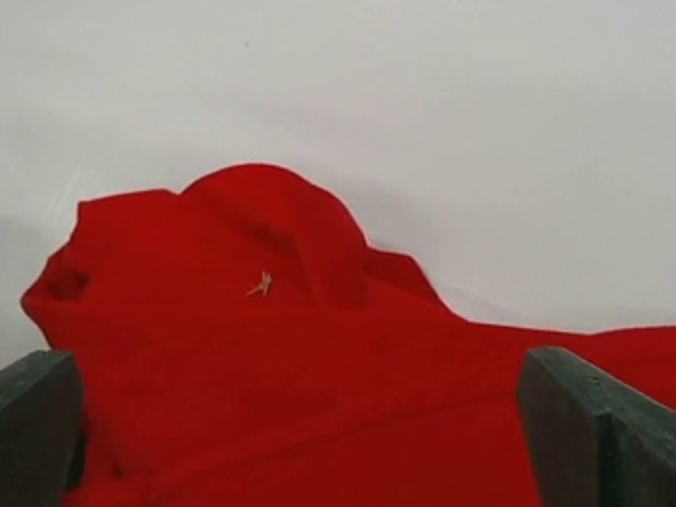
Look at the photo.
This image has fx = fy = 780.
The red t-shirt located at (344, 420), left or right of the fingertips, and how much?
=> I'd say 0.5 inches to the right.
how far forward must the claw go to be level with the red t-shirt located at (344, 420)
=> 2.6 inches along the approach axis.
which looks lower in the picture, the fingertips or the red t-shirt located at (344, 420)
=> The red t-shirt located at (344, 420) is lower in the picture.
